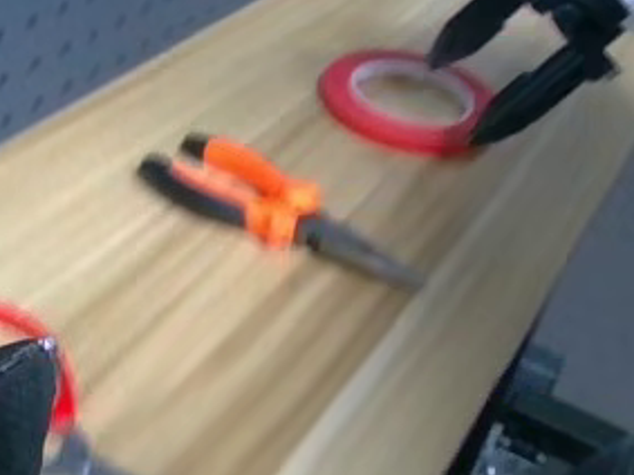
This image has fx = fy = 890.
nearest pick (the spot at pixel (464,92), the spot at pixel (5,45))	The spot at pixel (5,45)
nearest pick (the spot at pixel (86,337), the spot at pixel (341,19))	The spot at pixel (86,337)
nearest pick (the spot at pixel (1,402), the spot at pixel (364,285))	The spot at pixel (1,402)
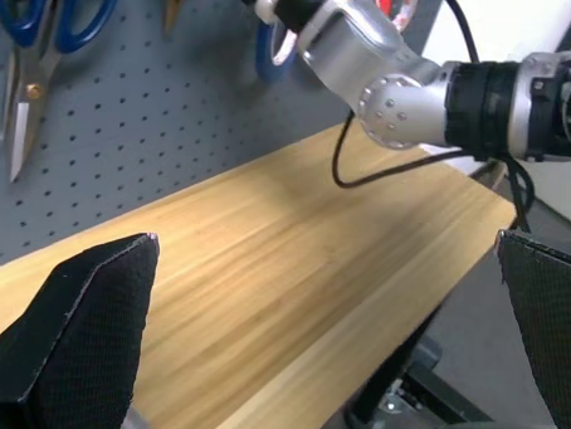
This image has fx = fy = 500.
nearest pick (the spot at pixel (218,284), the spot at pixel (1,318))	The spot at pixel (1,318)
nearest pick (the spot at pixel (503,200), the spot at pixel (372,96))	The spot at pixel (372,96)
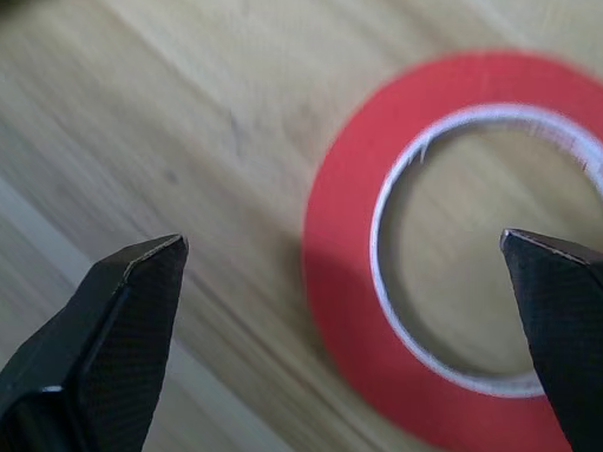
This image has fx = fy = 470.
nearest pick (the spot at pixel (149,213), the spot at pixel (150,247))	The spot at pixel (150,247)
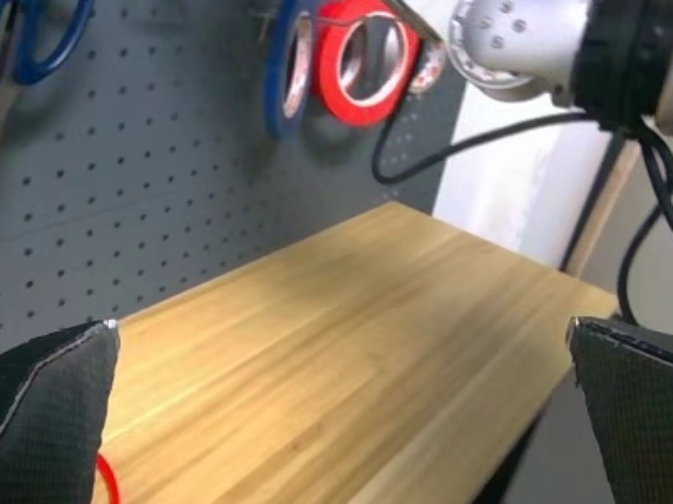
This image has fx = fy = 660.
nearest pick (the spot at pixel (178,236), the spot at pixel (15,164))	The spot at pixel (15,164)
